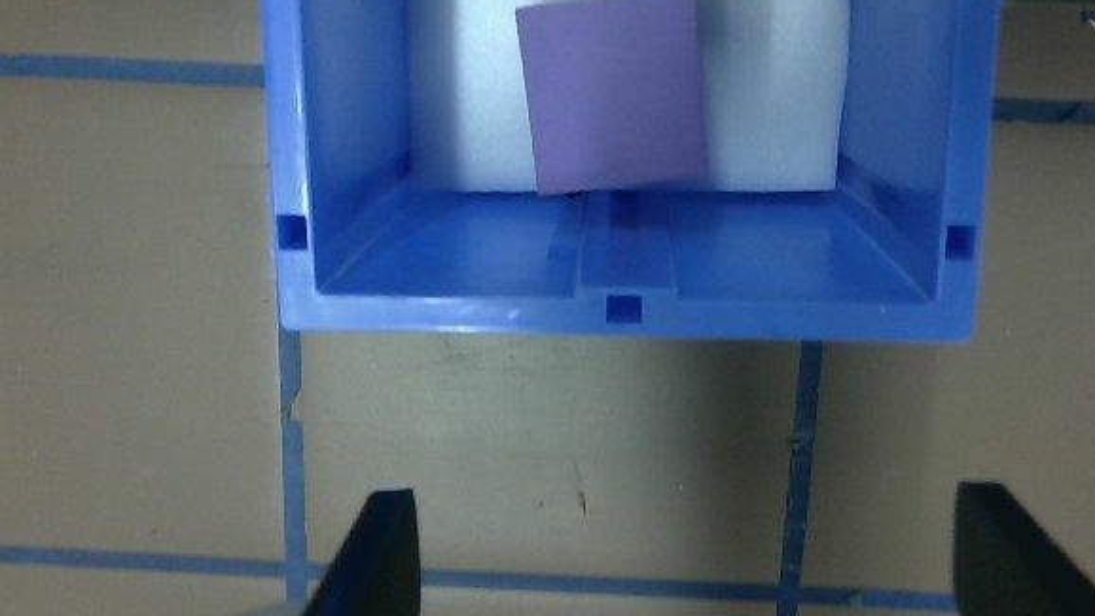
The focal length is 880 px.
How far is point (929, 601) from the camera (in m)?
0.42
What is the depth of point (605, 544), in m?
0.42
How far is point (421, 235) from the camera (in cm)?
31.0
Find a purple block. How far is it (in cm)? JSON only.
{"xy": [609, 63], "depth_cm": 28.8}
